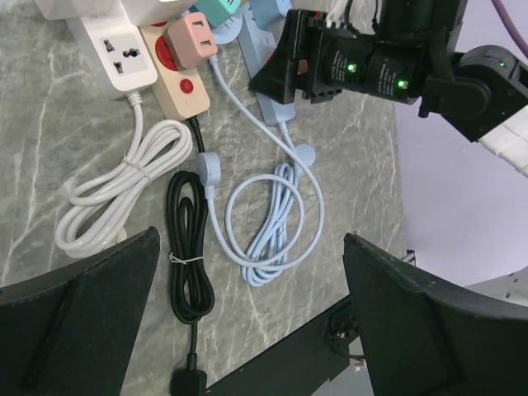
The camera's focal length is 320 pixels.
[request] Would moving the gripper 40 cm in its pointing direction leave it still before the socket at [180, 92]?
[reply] no
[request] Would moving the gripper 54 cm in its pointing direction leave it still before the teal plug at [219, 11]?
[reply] no
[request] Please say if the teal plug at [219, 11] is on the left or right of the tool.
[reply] Left!
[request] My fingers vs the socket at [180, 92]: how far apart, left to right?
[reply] From here, 0.084 m left.
